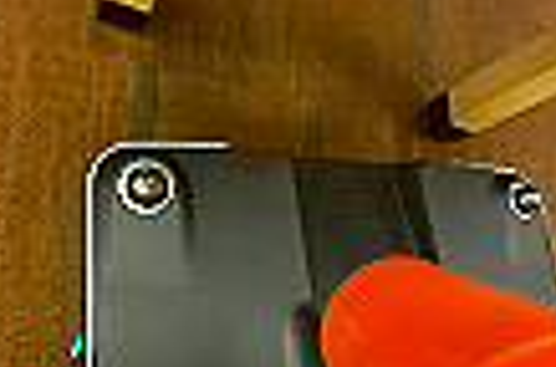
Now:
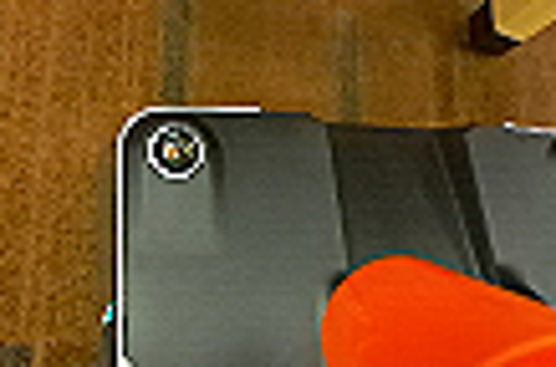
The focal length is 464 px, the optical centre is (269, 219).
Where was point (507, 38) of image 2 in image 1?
[461, 130]
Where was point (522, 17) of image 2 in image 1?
[480, 112]
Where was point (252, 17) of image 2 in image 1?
[220, 107]
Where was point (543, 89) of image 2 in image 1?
hidden
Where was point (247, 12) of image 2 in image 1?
[215, 102]
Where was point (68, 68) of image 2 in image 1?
[29, 167]
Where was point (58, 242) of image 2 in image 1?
[14, 354]
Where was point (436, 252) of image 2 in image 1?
out of view
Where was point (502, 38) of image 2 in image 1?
[456, 130]
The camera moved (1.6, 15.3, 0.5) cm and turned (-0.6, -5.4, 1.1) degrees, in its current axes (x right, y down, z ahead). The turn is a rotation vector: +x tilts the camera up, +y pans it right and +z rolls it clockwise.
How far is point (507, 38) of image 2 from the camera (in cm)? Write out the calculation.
Match in image 1: (461, 130)
Lens distortion: small
Without the rotation = (461, 130) rotated by (0.6, 5.4, -1.1) degrees = (513, 117)
Parallax in y = 117 - 38 = 79 px
Pixels from centre = 117 - 219 = -102 px
Depth = (focal length × move down - pixels from centre × move ahead) / parallax = (464 × 15.3 - (-102) × 0.5) / 79 = (7099.2 - (-51)) / 79 = 7150.2 / 79 = 90.5 cm
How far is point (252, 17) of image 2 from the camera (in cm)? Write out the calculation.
Match in image 1: (220, 107)
Lens distortion: small
Without the rotation = (220, 107) rotated by (0.6, 5.4, -1.1) degrees = (262, 103)
Parallax in y = 103 - 17 = 86 px
Pixels from centre = 103 - 219 = -116 px
Depth = (focal length × move down - pixels from centre × move ahead) / parallax = (464 × 15.3 - (-116) × 0.5) / 86 = (7099.2 - (-58)) / 86 = 7157.2 / 86 = 83.2 cm
